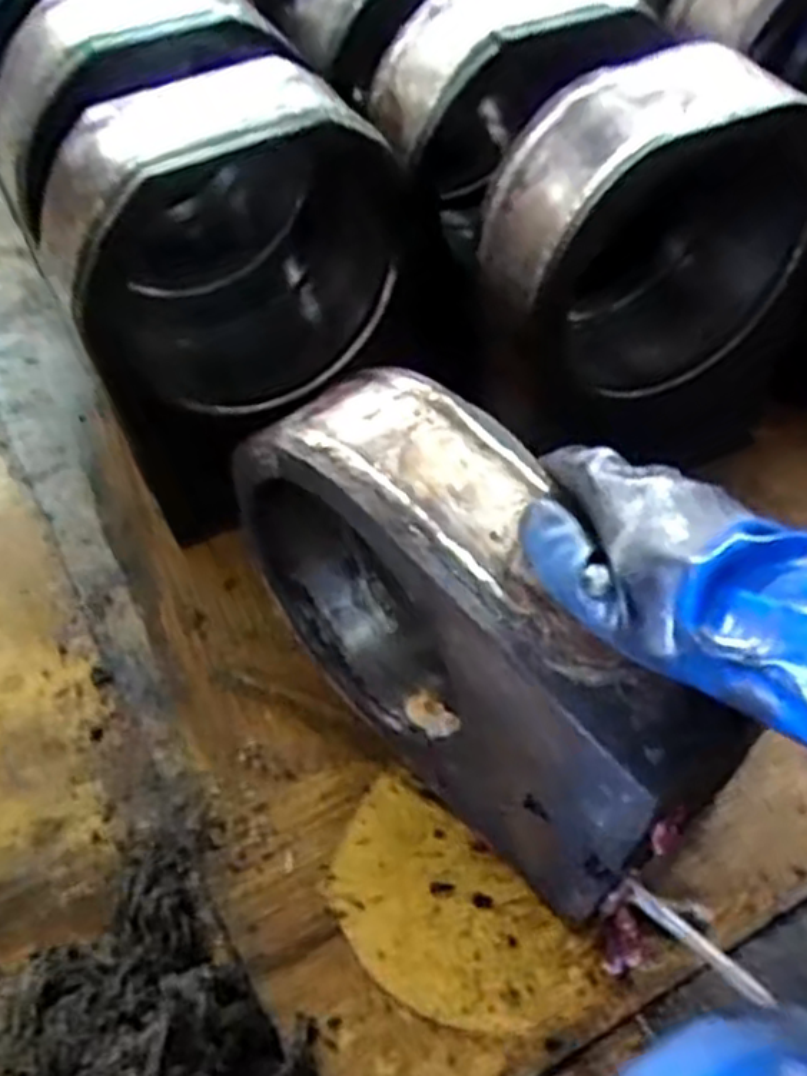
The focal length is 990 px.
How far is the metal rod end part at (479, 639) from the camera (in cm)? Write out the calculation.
Edge pixels: (289, 414), (648, 847)
Actual size ≈ 31.3 cm
Size in the image = √((648 - 289)² + (847 - 414)²) = 562 px
Distance = focal length · actual size / size in the image = 990 · 31.3 / 562 = 55.1 cm
